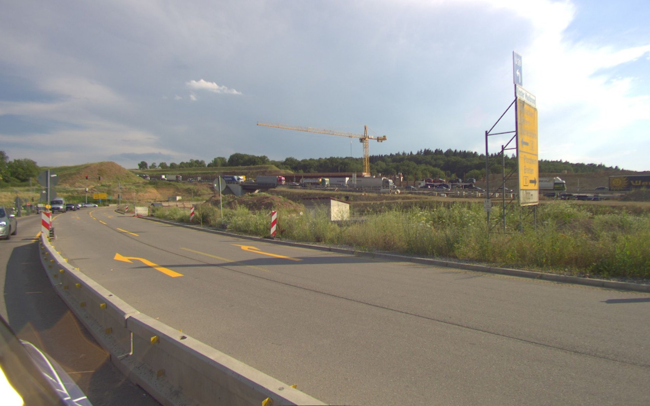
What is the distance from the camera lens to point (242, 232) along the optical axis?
691 inches

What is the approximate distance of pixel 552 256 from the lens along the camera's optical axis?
8.06m

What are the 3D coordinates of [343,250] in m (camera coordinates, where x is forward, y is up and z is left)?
(10.73, -1.50, -0.76)

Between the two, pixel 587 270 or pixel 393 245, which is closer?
pixel 587 270

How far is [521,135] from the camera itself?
9.64 meters

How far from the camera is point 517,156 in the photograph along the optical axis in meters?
9.49

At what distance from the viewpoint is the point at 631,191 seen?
66464 millimetres

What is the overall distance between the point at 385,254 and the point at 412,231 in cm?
117

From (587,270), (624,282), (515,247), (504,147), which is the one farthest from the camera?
(504,147)

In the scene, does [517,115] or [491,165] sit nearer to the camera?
[517,115]

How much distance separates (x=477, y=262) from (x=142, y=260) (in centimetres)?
918

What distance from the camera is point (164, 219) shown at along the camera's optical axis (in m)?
28.5

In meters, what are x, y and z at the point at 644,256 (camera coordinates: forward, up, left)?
(6.85, -1.08, -6.58)

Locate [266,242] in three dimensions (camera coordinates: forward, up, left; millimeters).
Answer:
(13984, -1613, 2220)

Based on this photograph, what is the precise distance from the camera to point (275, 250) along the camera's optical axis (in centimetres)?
1175

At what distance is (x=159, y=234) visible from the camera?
17.9 meters

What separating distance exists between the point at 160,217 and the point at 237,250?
2249 centimetres

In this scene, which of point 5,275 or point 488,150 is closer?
point 5,275

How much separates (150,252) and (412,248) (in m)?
8.44

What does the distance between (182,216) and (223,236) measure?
12734mm

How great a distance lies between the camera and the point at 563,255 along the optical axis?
781cm

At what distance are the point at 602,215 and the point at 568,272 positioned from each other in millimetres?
7987

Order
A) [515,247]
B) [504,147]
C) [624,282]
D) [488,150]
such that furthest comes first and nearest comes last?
[504,147], [488,150], [515,247], [624,282]
